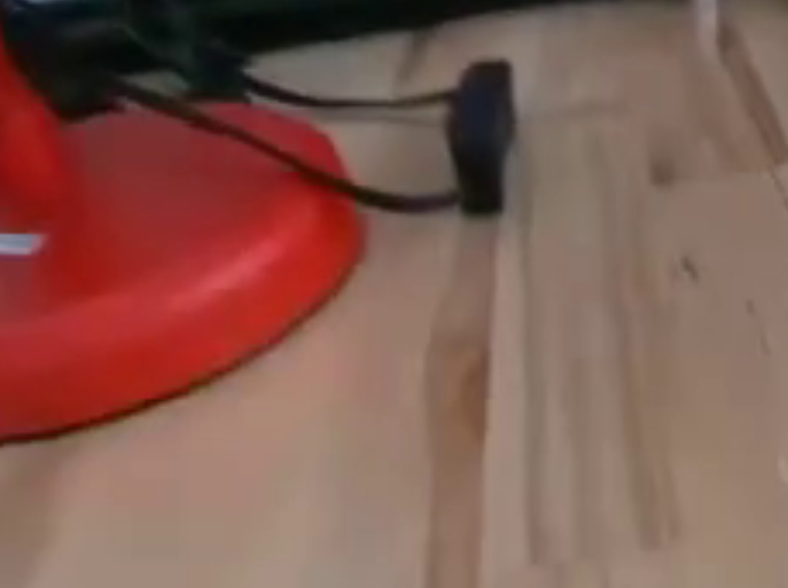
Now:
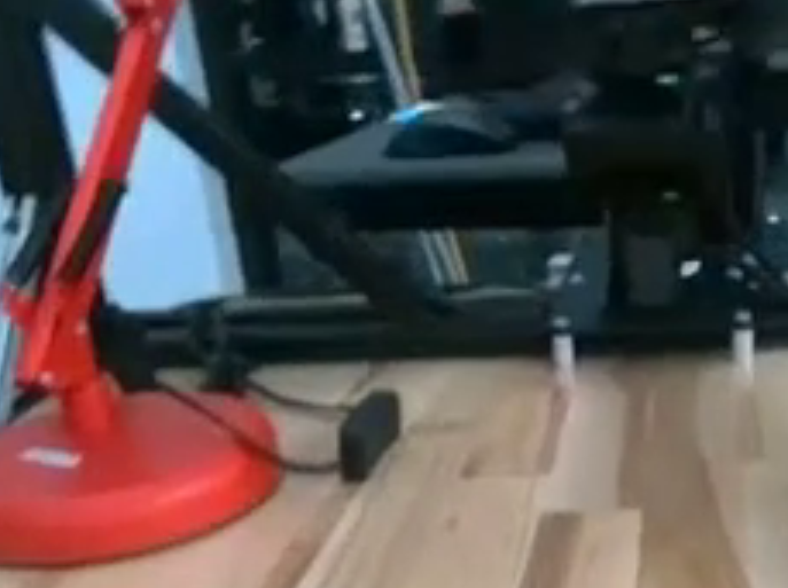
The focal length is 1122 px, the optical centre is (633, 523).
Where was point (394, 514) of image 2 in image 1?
[582, 262]
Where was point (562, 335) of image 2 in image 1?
out of view
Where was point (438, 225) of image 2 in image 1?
out of view
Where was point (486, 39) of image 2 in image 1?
out of view
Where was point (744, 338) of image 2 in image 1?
out of view
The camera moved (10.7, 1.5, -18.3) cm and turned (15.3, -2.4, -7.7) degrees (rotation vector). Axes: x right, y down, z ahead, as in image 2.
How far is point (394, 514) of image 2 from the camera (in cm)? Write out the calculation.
Same point in image 1: (582, 262)
Lens distortion: small
With the camera's turn undone = (582, 262) rotated by (-15.3, 2.4, 7.7) degrees = (644, 564)
Disparity in x = 644 - 394 = 250 px
Pixels from centre = 644 - 633 = 11 px
Depth = (focal length × move right - pixels from centre × move ahead) / disparity = (1122 × 10.7 - 11 × (-18.3)) / 250 = (12005.4 - (-201.3)) / 250 = 12206.7 / 250 = 48.8 cm
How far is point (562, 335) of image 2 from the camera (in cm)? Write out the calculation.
Same point in image 1: out of view, so can't triangulate
Estimated depth ≈ 65.1 cm
